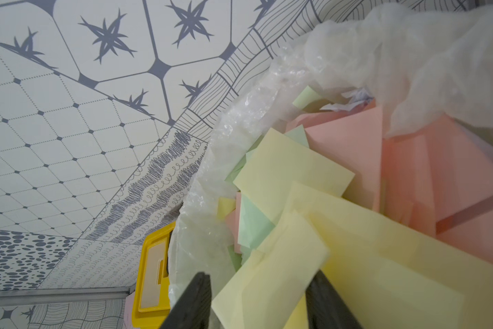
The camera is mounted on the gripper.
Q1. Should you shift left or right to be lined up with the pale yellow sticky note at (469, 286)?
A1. right

